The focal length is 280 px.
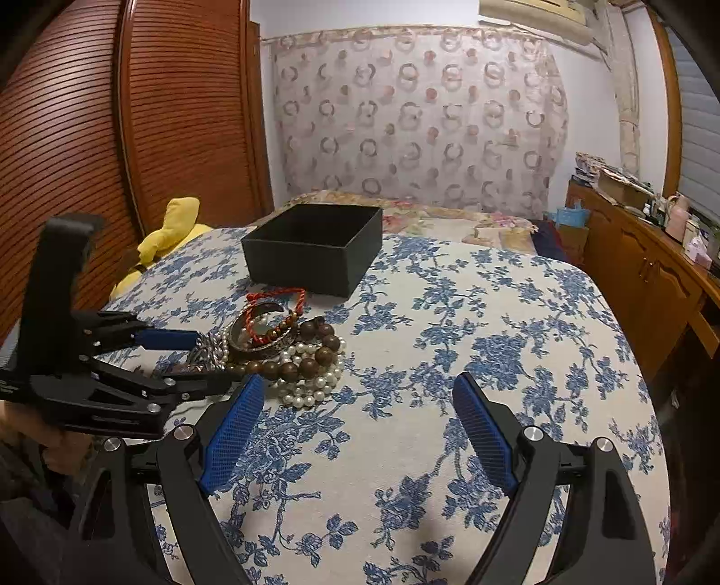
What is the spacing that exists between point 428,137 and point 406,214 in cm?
95.4

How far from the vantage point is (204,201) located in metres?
0.999

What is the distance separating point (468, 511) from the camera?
115 millimetres

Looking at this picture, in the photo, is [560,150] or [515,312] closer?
[515,312]

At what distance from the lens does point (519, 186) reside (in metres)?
1.721

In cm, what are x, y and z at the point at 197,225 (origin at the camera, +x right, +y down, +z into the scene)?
(-48.2, -23.3, 70.5)

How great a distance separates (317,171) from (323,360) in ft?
7.483

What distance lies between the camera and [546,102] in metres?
1.254

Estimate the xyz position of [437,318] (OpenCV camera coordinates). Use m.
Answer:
(0.074, 0.014, 0.252)

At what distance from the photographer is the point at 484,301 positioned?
0.269m

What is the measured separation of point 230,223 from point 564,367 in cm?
135.8

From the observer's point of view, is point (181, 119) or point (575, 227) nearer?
point (181, 119)

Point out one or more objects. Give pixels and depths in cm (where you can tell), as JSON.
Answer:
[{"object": "wooden cabinet", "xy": [653, 270]}, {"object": "yellow cushion", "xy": [171, 230], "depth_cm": 60.5}]

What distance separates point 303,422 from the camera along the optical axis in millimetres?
173

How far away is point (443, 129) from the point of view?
1689 mm

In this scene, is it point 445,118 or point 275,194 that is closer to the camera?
point 445,118

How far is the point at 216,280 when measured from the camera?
333 mm

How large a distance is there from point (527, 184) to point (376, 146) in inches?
47.24
